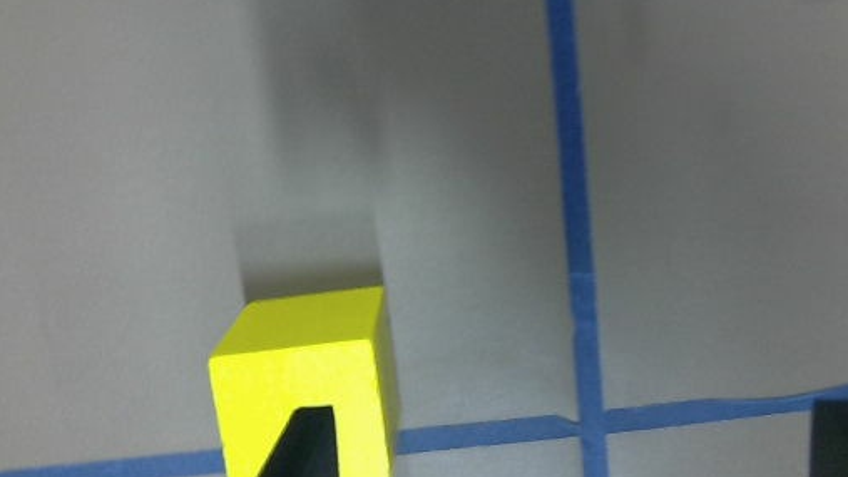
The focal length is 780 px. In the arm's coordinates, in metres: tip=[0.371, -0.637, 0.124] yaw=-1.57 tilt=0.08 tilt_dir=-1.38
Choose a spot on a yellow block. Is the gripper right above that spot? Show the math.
Yellow block: pixel (305, 348)
Going straight down, the gripper lands at: (516, 263)
Offset right in the picture ~ -0.070 m
Offset up in the picture ~ -0.012 m
Picture right, in the arm's axes = (cos(yaw), sin(yaw)) = (cos(-1.57), sin(-1.57)) = (0.001, -1.000)
Picture up, in the arm's axes = (-sin(yaw), cos(yaw)) = (1.000, 0.001)
Move = offset right * picture right + offset up * picture up = -0.070 * (0.001, -1.000) + (-0.012) * (1.000, 0.001) = (-0.012, 0.070) m
Target = tip + move = (0.371, -0.637) + (-0.012, 0.070) = (0.359, -0.567) m
Length of the move = sqrt((-0.012)**2 + 0.070**2) = 0.071 m
Lined up (within 0.02 m)? 0.071 >= 0.02, so no
